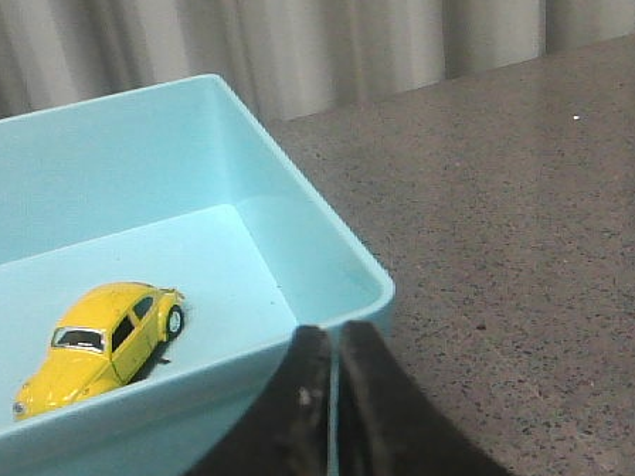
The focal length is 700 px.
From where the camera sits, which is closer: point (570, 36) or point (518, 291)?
point (518, 291)

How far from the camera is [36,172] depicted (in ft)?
1.55

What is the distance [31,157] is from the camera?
0.47 metres

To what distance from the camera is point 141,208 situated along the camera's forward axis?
509mm

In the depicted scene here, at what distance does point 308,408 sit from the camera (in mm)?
84

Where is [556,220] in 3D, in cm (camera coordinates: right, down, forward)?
(15.8, -1.2, 46.1)

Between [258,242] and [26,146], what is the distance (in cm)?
16.6

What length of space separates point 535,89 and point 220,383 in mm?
548

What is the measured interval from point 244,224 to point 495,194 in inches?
7.15

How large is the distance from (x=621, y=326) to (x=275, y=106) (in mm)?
439

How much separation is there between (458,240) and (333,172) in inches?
5.78

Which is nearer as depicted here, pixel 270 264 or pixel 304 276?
pixel 304 276

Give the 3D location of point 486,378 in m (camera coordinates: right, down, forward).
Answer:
(0.083, 0.069, 0.344)

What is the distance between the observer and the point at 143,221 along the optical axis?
1.686 ft

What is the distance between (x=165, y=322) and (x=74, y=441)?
170 millimetres

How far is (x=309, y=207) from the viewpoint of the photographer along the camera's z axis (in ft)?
1.01

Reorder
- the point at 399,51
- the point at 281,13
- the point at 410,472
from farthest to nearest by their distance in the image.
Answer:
the point at 399,51, the point at 281,13, the point at 410,472

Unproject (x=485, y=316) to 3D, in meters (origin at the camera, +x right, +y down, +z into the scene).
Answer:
(0.092, 0.043, 0.385)

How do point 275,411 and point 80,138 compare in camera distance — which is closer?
point 275,411

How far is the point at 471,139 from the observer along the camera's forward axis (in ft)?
1.94

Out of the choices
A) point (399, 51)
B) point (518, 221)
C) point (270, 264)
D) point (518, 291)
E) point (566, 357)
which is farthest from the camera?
point (399, 51)

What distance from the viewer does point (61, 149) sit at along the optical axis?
47.2cm

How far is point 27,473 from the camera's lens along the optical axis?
214 millimetres
